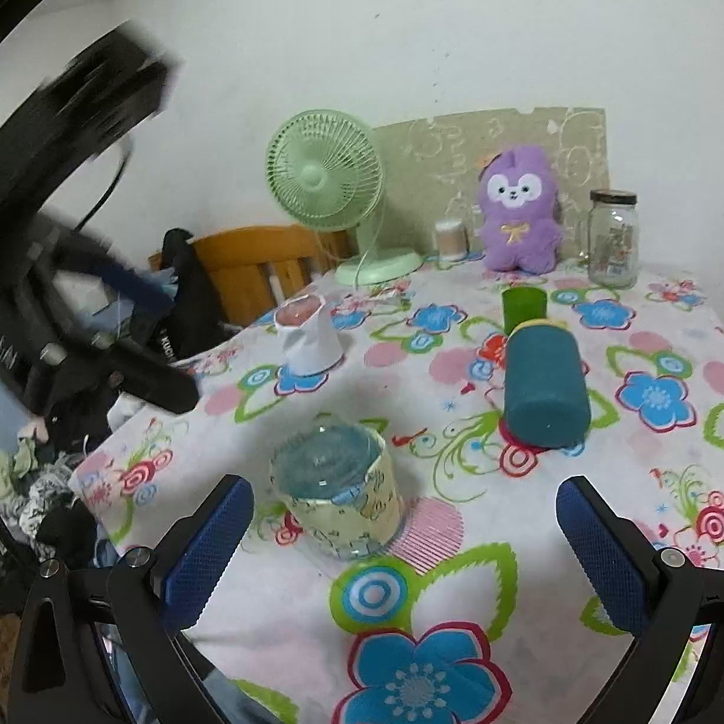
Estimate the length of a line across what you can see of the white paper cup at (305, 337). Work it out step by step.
Actual span ≈ 6.1 cm
Opposite edges: (281, 345), (335, 328)
Apparent span = √((335 − 281)² + (345 − 328)²) = 57 px
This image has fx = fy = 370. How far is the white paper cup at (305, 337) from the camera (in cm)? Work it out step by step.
Distance = focal length × actual span ÷ apparent span = 370 × 6.1 ÷ 57 = 39.6 cm
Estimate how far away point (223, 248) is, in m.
0.939
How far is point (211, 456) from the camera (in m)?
0.312
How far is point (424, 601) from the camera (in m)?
0.177
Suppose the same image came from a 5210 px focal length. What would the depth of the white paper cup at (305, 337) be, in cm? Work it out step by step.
Distance = focal length × actual span ÷ apparent span = 5210 × 6.1 ÷ 57 = 557.6 cm
